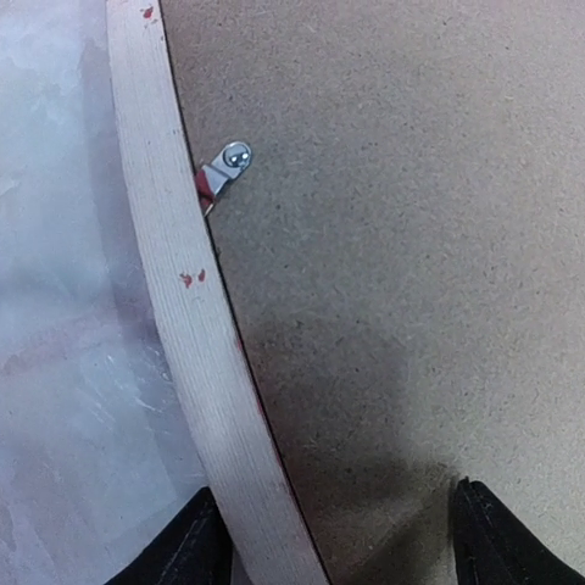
> Given the gripper's current pointing direction, how far ahead of the fingertips is the board at pixel [193, 313]?
19 mm
> Determine the lateral and vertical displacement of the end effector required to align it with the board at pixel [193, 313] in the tool frame.
left: 33 mm / up: 42 mm
> Relative to the hand, does the metal clip fall on the left or right?
left
> What's the remaining forward stroke to the metal clip?
46 mm
> To point directly at the metal clip, which way does the arm need to shift in the wrist camera view, upward or downward?
up
